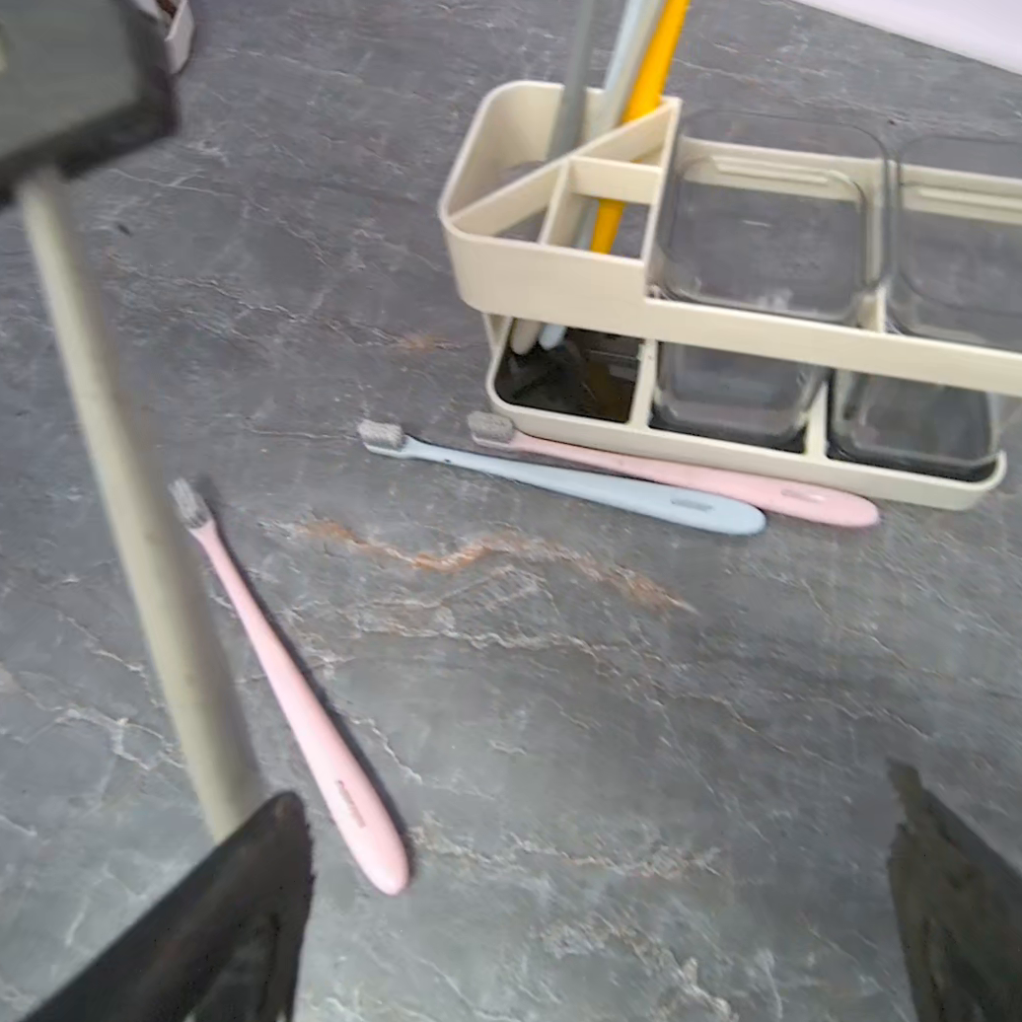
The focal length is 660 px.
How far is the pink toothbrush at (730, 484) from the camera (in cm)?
28.9
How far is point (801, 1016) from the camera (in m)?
0.214
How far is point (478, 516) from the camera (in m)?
0.297
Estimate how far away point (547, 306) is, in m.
0.235
